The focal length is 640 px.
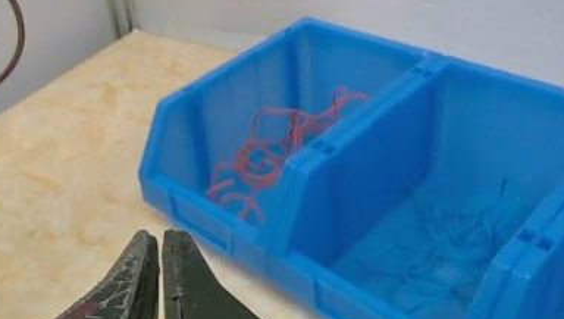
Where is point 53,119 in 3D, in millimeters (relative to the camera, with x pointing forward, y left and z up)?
(734, 276, 48)

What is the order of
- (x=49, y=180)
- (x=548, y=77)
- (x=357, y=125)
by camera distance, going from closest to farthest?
(x=357, y=125) → (x=49, y=180) → (x=548, y=77)

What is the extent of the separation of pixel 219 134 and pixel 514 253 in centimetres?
29.6

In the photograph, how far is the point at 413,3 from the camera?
0.724m

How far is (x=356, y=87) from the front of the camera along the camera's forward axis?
2.095 ft

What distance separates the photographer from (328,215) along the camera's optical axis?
494mm

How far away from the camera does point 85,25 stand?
89.6cm

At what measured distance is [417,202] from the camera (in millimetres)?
589

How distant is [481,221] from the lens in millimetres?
569

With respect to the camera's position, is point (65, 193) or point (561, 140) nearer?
point (561, 140)

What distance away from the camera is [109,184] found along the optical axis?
0.629 m

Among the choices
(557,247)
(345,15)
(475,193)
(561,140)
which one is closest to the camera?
(557,247)

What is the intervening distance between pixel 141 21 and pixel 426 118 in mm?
538

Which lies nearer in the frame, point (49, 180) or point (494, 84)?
point (494, 84)

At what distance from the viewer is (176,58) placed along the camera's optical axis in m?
0.843

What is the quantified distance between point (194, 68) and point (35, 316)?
1.372 feet

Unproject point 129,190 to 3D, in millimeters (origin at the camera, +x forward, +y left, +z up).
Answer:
(622, 153, -31)

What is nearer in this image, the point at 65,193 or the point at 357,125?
the point at 357,125

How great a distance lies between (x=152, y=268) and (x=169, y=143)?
447 mm

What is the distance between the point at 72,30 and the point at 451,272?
2.035 feet

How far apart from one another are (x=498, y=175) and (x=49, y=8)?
1.977 feet

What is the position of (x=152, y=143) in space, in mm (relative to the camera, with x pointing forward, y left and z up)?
(542, 114, 14)

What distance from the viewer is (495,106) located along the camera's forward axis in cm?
55.6
